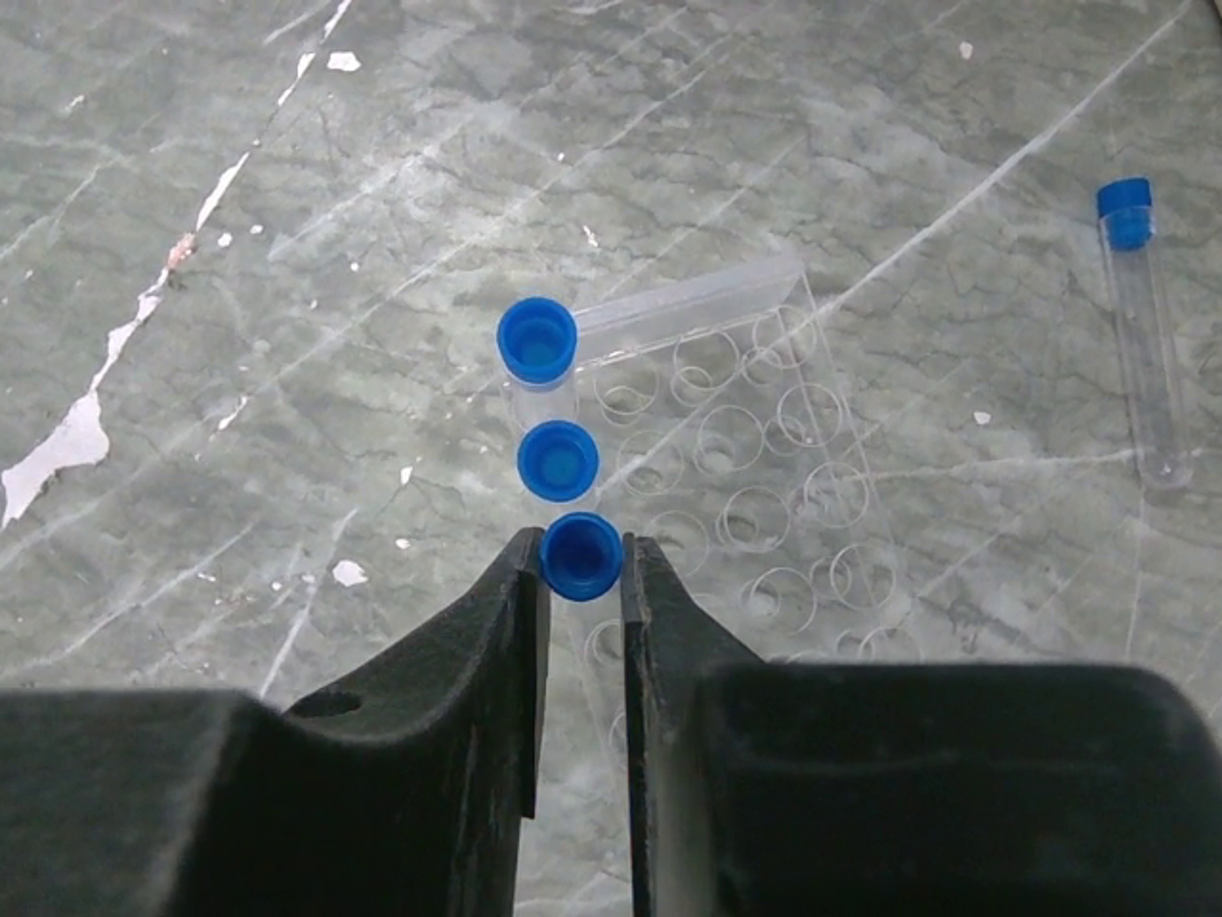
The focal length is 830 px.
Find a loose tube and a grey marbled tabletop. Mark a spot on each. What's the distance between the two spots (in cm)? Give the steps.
Loose tube: at (1150, 352), depth ≈ 22.4 cm
Grey marbled tabletop: at (180, 155), depth ≈ 22.6 cm
Offset across the image ≈ 27.1 cm
Depth offset = 22.6 − 22.4 = 0.2 cm
Straight-line distance = √(offset across the image² + depth offset²) = √(27.1² + 0.2²) = 27.1 cm
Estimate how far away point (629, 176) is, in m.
0.229
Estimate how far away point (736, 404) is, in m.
0.221
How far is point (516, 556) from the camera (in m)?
0.133
